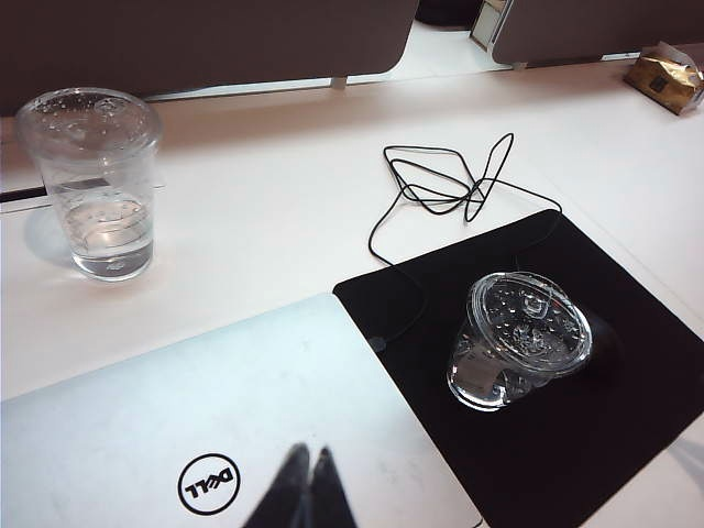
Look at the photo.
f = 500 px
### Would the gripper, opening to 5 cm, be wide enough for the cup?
No

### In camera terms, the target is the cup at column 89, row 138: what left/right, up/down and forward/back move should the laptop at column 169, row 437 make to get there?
5.7 cm to the left / 21.1 cm up / 0.1 cm forward

